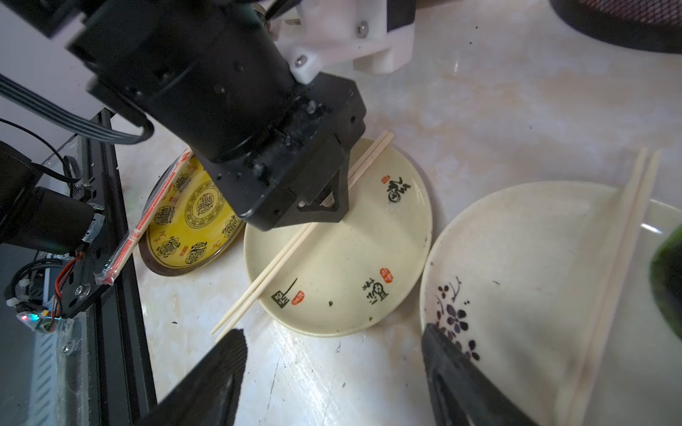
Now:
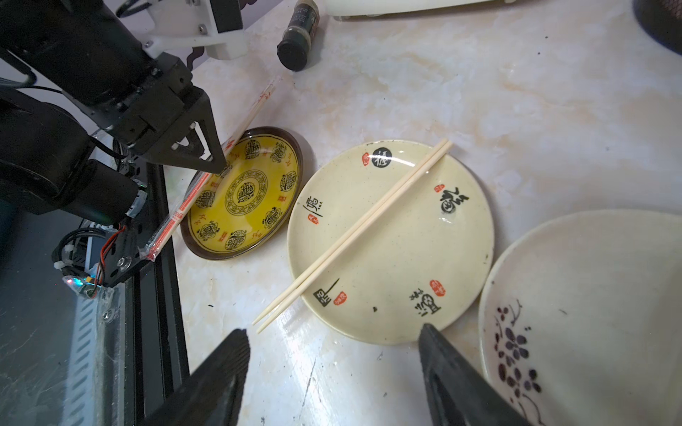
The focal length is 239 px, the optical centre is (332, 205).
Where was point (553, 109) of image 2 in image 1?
[484, 94]
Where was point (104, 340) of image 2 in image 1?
[65, 374]
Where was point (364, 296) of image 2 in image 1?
[321, 292]
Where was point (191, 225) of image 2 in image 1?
[150, 243]
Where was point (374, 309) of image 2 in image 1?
[330, 303]
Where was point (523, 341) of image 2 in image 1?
[463, 315]
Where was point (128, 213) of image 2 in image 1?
[84, 239]
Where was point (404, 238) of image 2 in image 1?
[356, 231]
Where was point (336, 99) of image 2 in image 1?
hidden
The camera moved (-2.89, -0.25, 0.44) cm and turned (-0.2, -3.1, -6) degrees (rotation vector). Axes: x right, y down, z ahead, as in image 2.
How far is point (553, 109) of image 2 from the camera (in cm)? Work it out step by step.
Same point in image 1: (484, 94)
Lens distortion: small, but non-square pixels can throw off triangulation
Depth ≈ 19.5 cm
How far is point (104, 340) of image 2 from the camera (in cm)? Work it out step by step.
Same point in image 1: (65, 374)
Lens distortion: small, but non-square pixels can throw off triangulation
Depth ≈ 24.2 cm
